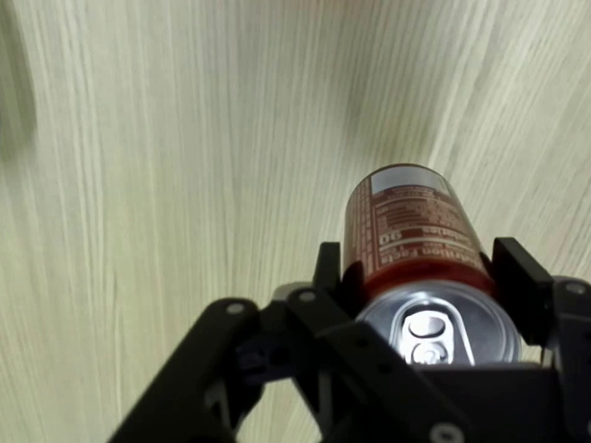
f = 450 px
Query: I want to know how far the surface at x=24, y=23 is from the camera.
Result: roughly 11.0 inches
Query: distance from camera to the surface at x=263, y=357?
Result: roughly 4.6 inches
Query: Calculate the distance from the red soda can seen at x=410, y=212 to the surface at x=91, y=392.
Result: roughly 15.6 inches
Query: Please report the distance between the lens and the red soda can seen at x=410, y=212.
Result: roughly 6.4 inches
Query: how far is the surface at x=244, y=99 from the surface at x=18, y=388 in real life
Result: roughly 14.8 inches
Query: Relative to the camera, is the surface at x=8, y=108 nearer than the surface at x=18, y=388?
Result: yes
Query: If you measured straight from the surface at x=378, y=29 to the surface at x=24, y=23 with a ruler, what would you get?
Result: roughly 8.1 inches
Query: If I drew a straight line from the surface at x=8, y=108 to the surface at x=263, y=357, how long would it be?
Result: roughly 11.1 inches
